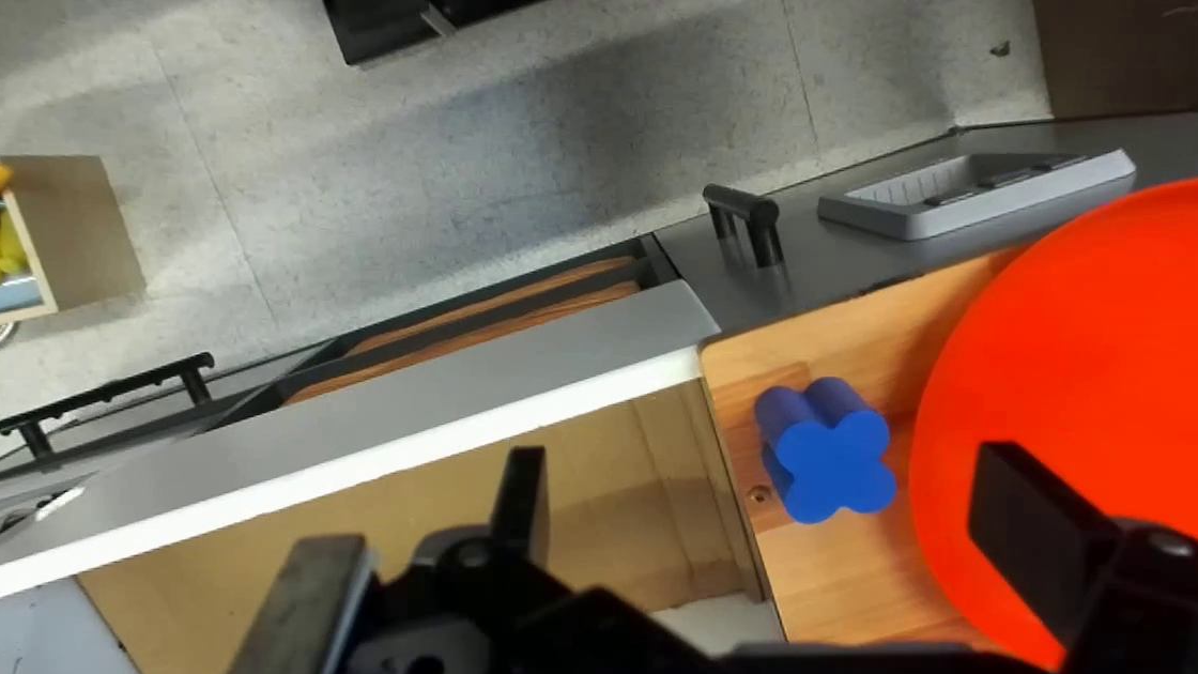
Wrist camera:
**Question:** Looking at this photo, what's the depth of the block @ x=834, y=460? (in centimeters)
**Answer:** approximately 26 centimeters

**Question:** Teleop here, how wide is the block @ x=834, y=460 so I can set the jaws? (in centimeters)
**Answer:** approximately 5 centimeters

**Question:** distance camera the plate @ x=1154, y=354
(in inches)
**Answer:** approximately 12 inches

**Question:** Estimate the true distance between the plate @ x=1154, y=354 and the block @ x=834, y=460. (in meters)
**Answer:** approximately 0.14 meters

